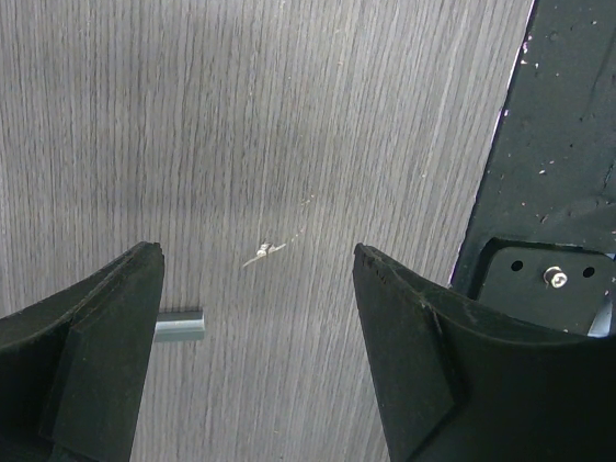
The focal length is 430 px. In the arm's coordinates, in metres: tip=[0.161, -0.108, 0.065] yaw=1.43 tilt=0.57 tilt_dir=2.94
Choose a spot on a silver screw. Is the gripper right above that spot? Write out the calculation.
Silver screw: at (556, 278)
Where the gripper would land: (252, 204)
Offset right in the picture ≈ 0.161 m
Offset up in the picture ≈ -0.044 m
Picture right, in the arm's axes = (cos(yaw), sin(yaw)) = (cos(1.43), sin(1.43)) = (0.140, 0.990)
Picture up, in the arm's axes = (-sin(yaw), cos(yaw)) = (-0.990, 0.140)
Move = offset right · picture right + offset up · picture up = 0.161 · (0.140, 0.990) + (-0.044) · (-0.990, 0.140) = (0.066, 0.153) m
Goal = tip + move = (0.161, -0.108) + (0.066, 0.153) = (0.227, 0.045) m
Distance to move = √(0.066² + 0.153²) = 0.167 m
Lined up (within 0.02 m)? 0.167 ≥ 0.02, so no
